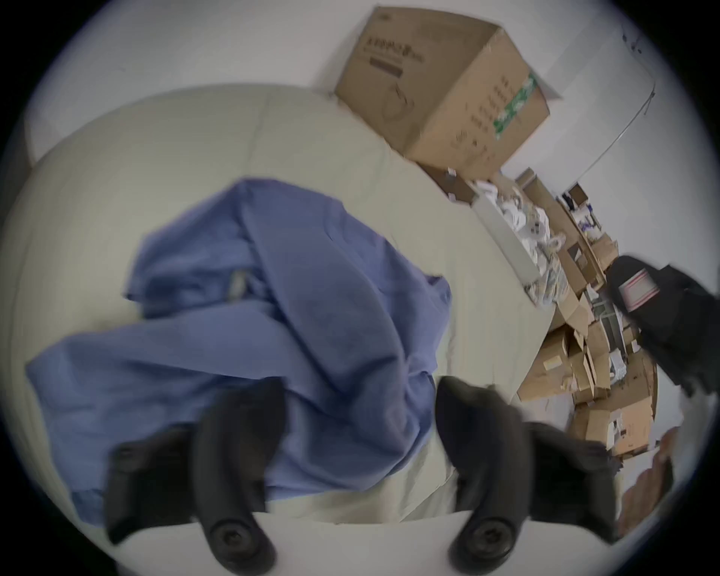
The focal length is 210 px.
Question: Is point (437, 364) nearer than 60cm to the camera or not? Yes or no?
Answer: Yes

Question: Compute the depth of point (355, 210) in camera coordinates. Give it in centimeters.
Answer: It's 31.2cm away.

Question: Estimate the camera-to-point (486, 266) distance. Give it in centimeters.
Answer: Approximately 41.9cm.

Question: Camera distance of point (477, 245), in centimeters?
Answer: Maybe 44.8cm.

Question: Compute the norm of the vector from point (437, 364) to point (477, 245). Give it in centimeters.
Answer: I'd say 33.7cm.

